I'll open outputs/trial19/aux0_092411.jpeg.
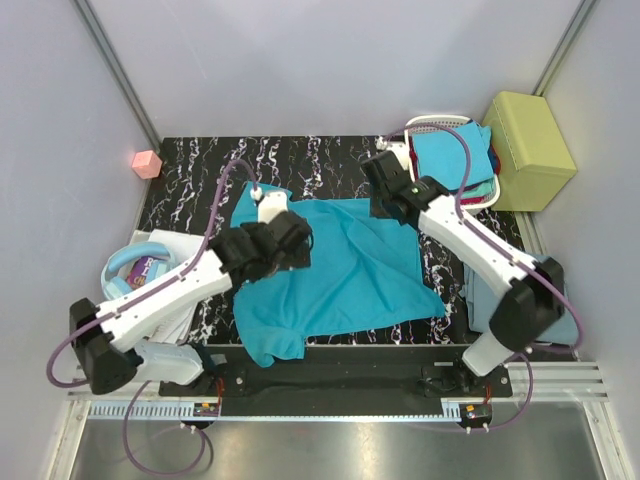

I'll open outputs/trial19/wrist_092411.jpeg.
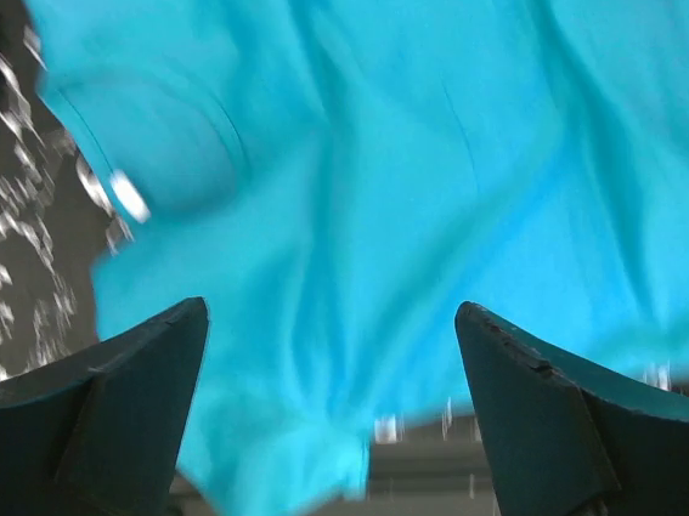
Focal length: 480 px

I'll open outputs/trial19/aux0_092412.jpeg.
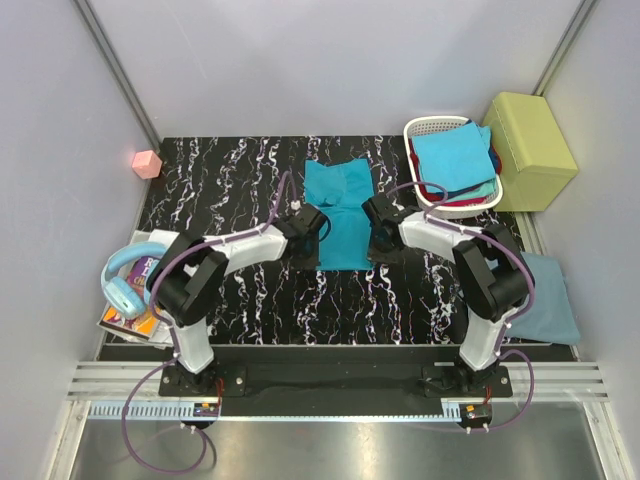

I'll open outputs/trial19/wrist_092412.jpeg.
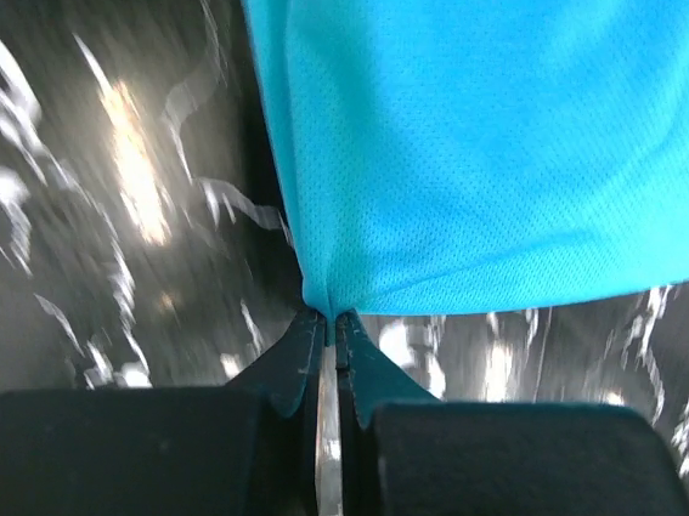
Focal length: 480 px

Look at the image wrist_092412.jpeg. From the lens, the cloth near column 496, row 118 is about 124 millimetres away.
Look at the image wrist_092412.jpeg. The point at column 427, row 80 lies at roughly 119 millimetres from the camera.
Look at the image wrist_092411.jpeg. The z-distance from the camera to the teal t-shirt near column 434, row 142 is 321 millimetres.
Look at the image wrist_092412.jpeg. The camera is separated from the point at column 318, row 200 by 124 millimetres.
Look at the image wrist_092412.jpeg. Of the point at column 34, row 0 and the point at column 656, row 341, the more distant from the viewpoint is the point at column 656, row 341.
